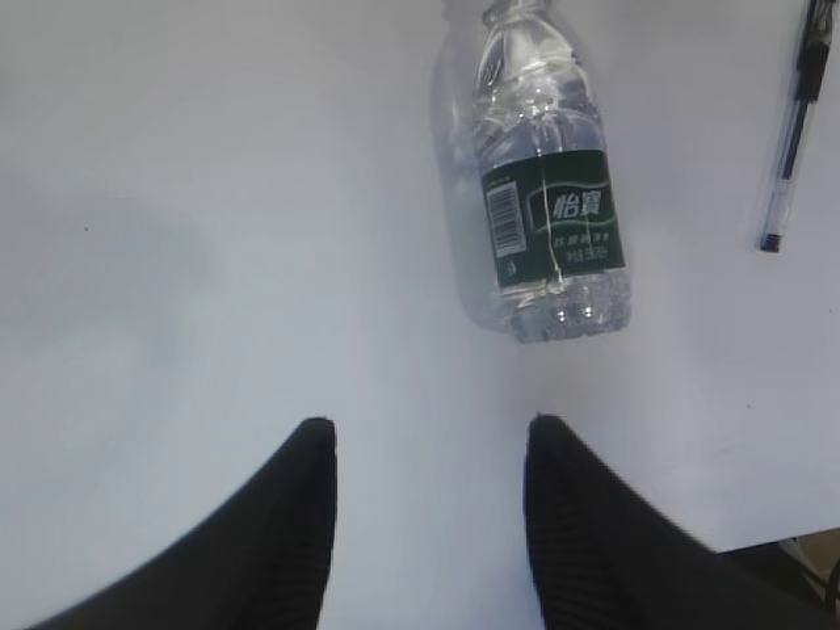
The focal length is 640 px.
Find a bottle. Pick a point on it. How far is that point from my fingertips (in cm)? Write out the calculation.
Where the fingertips would meet: at (432, 463), depth ≈ 12.0 cm
Bottle: at (538, 134), depth ≈ 28.6 cm
Forward = object depth - fingertip depth = 28.6 - 12.0 = 16.6 cm
Right of the fingertips ≈ 5.0 cm
Down from the fingertips ≈ -10.2 cm
Distance = sqrt(forward^2 + right^2 + down^2) = sqrt(16.6^2 + 5.0^2 + (-10.2)^2) = 20.1 cm
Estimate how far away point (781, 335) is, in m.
0.344
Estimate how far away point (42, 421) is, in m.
0.325
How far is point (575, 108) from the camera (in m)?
0.288
